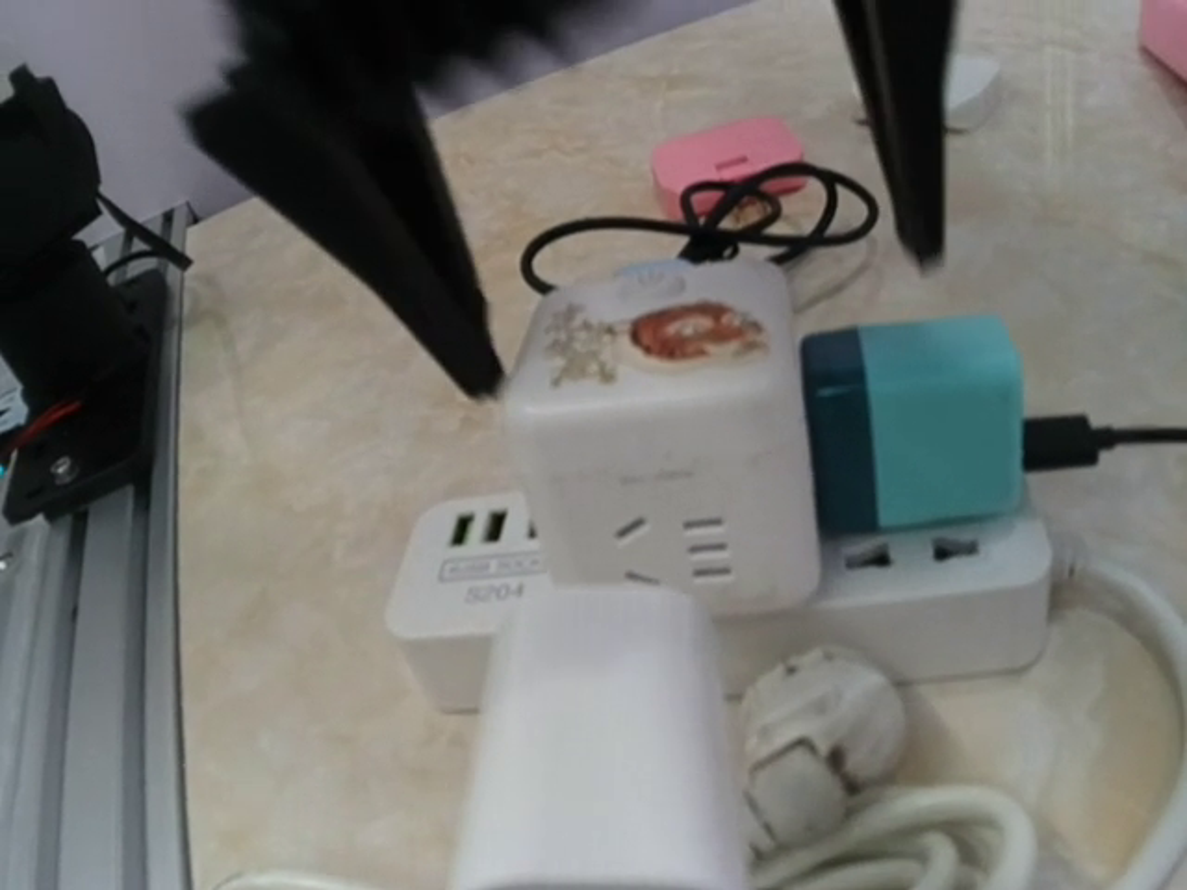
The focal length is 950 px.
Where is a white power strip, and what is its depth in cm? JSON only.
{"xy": [928, 594], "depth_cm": 19.5}
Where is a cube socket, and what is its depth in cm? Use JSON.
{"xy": [650, 427], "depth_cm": 16.9}
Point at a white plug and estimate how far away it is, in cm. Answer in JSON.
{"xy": [594, 744], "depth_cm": 8.7}
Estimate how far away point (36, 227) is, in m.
0.36
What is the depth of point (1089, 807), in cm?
17.8
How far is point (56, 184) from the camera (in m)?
0.36
